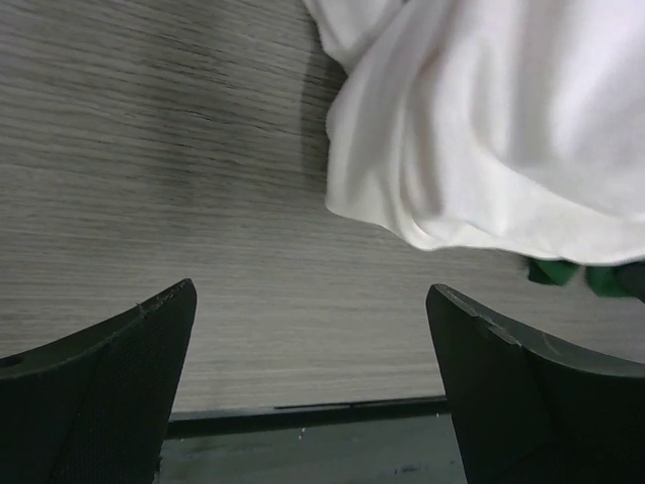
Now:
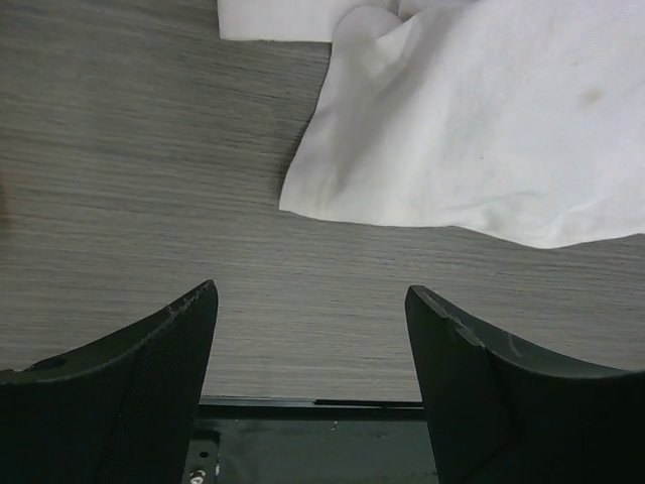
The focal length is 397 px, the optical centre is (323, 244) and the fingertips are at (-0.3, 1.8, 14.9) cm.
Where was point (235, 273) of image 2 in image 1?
[184, 257]
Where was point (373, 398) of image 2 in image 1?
[345, 399]
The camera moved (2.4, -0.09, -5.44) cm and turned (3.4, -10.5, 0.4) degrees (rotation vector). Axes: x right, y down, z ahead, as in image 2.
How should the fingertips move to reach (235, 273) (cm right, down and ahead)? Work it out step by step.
Match in image 1: (184, 257)
Lens distortion: small
Without the rotation = (184, 257) rotated by (-3.4, 10.5, -0.4) degrees = (261, 280)
Parallax in x = 261 - 235 = 26 px
Pixels from centre = 261 - 323 = -62 px
Depth = (focal length × move right - pixels from centre × move ahead) / parallax = (397 × 2.4 - (-62) × (-5.44)) / 26 = (952.8 - 337.28) / 26 = 615.52 / 26 = 23.7 cm
Right of the camera = (x - centre x) × depth / focal length = (235 - 323) × 23.7 / 397 = -5.3 cm
Down from the camera = (y - centre y) × depth / focal length = (273 - 244) × 23.7 / 397 = 1.7 cm
Offset = (right, down, depth) - fingertips = (-5.3, 1.7, 23.7) - (-0.3, 1.8, 14.9) = (-5.0, -0.1, 8.8) cm
Between the fingers? no
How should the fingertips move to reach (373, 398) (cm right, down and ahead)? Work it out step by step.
Match in image 1: (345, 399)
Lens distortion: small
Without the rotation = (345, 399) rotated by (-3.4, 10.5, -0.4) degrees = (422, 431)
Parallax in x = 422 - 373 = 49 px
Pixels from centre = 422 - 323 = 99 px
Depth = (focal length × move right - pixels from centre × move ahead) / parallax = (397 × 2.4 - 99 × (-5.44)) / 49 = (952.8 - (-538.56)) / 49 = 1491.36 / 49 = 30.4 cm
Right of the camera = (x - centre x) × depth / focal length = (373 - 323) × 30.4 / 397 = 3.8 cm
Down from the camera = (y - centre y) × depth / focal length = (398 - 244) × 30.4 / 397 = 11.8 cm
Offset = (right, down, depth) - fingertips = (3.8, 11.8, 30.4) - (-0.3, 1.8, 14.9) = (4.1, 10.0, 15.5) cm
Between the fingers? no
